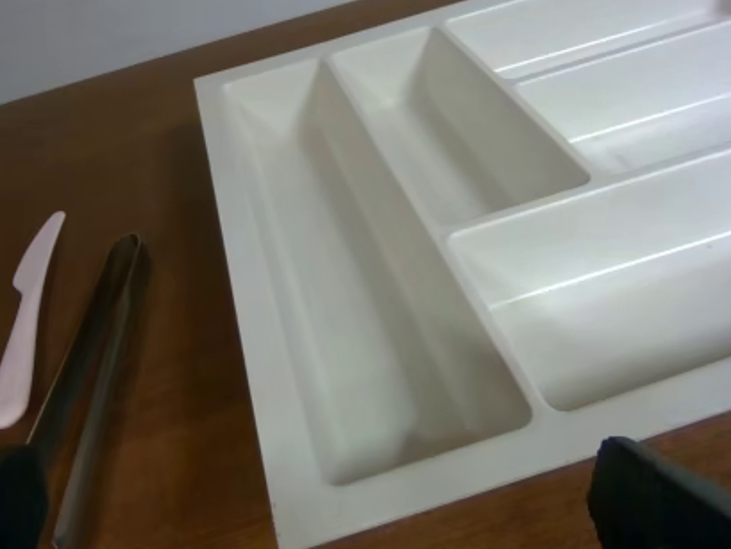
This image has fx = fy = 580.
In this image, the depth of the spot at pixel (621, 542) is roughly 3.6 inches.
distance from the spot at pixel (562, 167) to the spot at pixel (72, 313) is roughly 10.8 inches
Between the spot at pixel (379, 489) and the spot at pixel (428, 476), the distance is 0.6 inches.
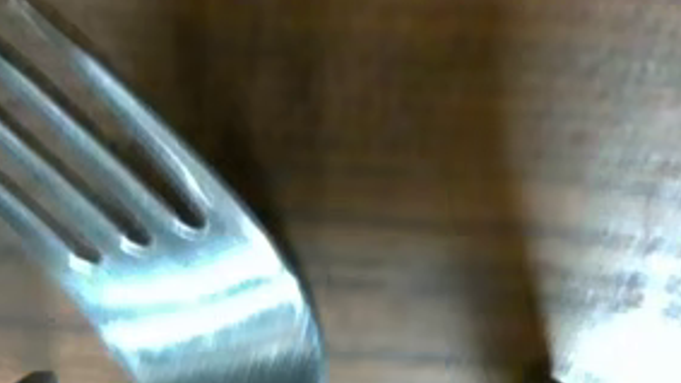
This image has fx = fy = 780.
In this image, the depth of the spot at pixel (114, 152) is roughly 3.5 inches.
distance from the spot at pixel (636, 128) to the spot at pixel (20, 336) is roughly 3.2 inches
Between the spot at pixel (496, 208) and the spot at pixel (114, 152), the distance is 1.8 inches.
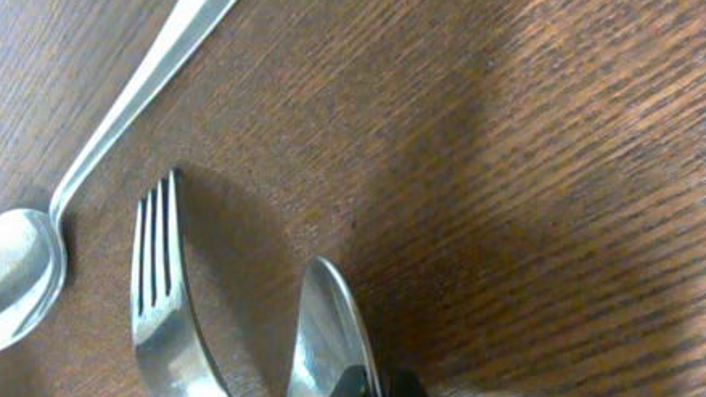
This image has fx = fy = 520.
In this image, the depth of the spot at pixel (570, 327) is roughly 3.3 inches.
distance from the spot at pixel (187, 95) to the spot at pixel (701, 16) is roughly 4.4 inches
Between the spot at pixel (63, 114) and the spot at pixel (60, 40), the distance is 0.9 inches.
